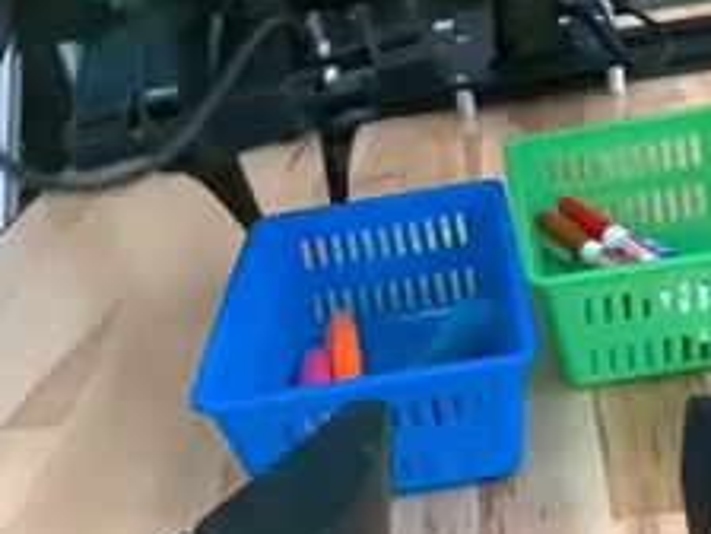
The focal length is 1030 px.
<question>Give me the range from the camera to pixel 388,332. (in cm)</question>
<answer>45.8 cm</answer>
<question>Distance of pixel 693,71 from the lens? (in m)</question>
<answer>0.710 m</answer>
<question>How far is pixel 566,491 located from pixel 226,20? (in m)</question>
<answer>0.226 m</answer>
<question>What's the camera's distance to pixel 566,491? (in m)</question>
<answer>0.343 m</answer>
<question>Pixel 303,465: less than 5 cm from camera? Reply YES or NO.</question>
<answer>NO</answer>
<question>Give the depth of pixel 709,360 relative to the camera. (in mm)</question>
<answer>378 mm</answer>
